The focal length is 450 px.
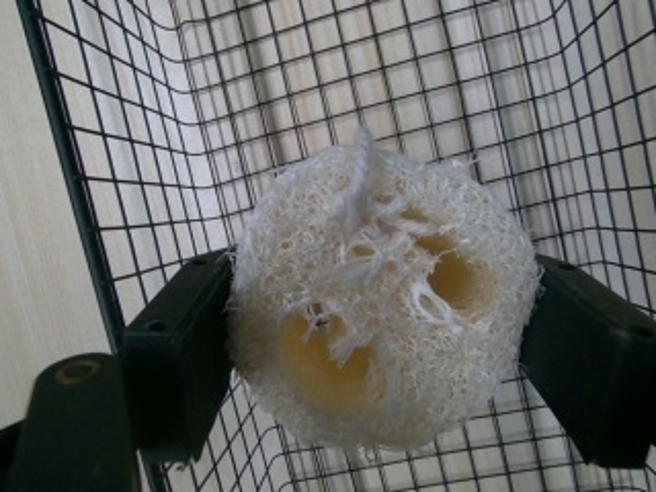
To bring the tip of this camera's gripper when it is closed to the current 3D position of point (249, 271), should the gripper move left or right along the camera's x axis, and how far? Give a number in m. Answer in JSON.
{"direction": "left", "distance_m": 0.022}

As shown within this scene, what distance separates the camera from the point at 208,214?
0.188m

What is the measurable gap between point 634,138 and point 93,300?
230 millimetres

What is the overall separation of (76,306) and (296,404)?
0.165 meters

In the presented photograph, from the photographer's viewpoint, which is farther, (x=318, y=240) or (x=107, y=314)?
(x=107, y=314)

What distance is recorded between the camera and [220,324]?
0.080m

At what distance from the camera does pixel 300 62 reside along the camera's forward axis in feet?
0.580

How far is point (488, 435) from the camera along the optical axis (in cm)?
18.2

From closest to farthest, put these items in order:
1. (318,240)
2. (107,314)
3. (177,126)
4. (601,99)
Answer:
(318,240) < (107,314) < (601,99) < (177,126)

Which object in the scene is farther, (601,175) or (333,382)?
(601,175)

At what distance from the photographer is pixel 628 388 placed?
64 millimetres

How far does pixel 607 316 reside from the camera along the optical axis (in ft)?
0.219

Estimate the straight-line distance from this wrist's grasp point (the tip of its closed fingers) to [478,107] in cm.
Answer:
9.6

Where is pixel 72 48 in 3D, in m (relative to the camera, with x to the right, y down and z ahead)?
(-0.108, -0.084, 0.189)

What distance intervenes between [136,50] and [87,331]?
0.408 feet

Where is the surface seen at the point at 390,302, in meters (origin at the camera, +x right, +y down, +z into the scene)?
(0.010, 0.009, 0.069)

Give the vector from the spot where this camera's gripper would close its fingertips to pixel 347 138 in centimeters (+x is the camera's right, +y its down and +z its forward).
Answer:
(-0.2, -4.9, 6.4)

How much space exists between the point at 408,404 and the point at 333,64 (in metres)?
0.142

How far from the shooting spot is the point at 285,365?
7.5cm

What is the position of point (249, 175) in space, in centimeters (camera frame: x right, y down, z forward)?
(-3.2, -2.9, 18.3)

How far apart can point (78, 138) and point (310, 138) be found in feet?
0.333

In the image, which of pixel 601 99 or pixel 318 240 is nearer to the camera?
pixel 318 240

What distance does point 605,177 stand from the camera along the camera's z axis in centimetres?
16.6

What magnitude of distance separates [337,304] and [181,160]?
141 millimetres

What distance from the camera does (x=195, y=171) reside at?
0.187 meters

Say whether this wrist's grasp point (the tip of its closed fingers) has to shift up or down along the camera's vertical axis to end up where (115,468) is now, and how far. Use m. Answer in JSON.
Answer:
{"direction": "down", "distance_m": 0.017}

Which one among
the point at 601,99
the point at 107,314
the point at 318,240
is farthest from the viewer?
the point at 601,99
